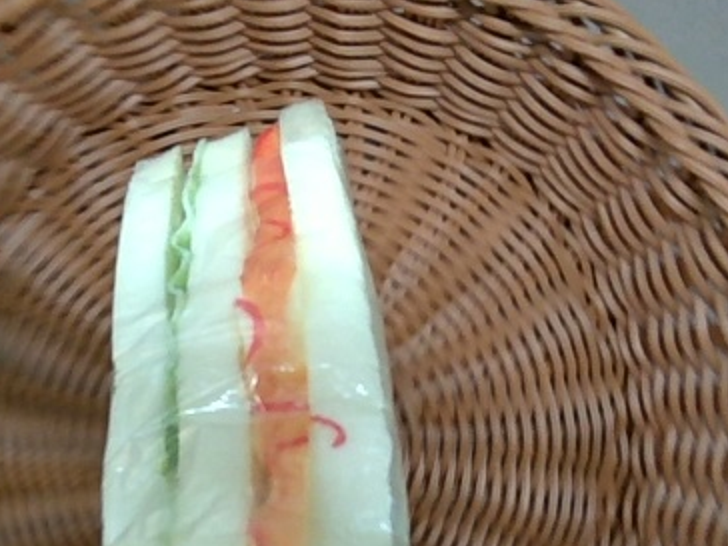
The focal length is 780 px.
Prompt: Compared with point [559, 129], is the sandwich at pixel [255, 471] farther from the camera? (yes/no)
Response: No

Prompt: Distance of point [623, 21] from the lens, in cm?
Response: That's 19.9 cm.

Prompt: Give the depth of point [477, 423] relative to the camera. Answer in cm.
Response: Looks like 24.1 cm.

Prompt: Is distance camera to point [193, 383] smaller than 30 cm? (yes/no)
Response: Yes

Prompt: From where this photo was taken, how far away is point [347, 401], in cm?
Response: About 13.3 cm from the camera.

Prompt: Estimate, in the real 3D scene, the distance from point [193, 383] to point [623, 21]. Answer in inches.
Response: It comes to 5.5 in.

